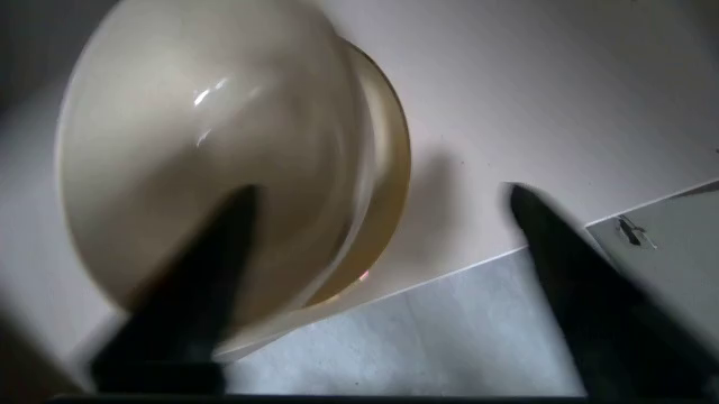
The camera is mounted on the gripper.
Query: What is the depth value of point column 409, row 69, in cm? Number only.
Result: 20.1
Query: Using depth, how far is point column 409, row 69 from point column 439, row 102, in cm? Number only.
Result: 2.6
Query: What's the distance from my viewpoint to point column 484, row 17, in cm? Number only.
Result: 19.8
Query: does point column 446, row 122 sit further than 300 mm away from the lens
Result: Nope.
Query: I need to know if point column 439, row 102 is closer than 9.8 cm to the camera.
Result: Nope.
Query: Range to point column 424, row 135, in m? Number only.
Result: 0.197
